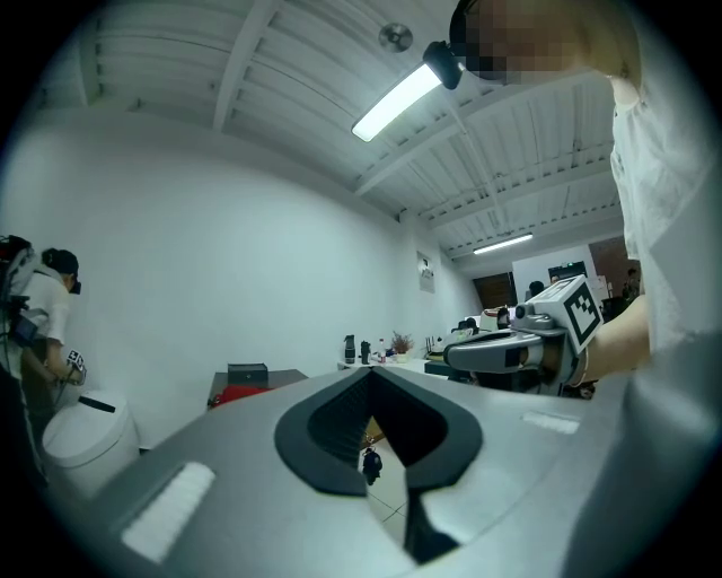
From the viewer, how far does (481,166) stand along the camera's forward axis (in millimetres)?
1354

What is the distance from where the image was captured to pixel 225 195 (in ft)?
3.364

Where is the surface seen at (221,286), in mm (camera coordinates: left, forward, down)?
(975, 975, -11)

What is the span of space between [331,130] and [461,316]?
443.9cm

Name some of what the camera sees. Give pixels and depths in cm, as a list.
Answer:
- bag (237,393): 39.5 cm

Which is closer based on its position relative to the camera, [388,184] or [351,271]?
[351,271]

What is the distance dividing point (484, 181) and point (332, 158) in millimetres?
2036

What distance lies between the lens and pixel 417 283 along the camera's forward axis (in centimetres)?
222.3

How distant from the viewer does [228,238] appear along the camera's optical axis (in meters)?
1.035

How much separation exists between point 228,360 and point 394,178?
2.541 meters

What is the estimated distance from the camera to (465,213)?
238.7 centimetres

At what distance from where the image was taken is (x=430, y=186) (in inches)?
81.70

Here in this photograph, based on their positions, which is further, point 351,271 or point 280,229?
point 351,271

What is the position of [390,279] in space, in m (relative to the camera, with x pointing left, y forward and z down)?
(-0.359, 2.210, -0.110)

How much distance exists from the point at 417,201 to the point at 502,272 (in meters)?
3.964

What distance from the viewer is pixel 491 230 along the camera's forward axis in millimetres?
3048

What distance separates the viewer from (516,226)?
8.911ft

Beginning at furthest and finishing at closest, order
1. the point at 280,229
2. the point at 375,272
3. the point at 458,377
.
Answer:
the point at 375,272 → the point at 280,229 → the point at 458,377
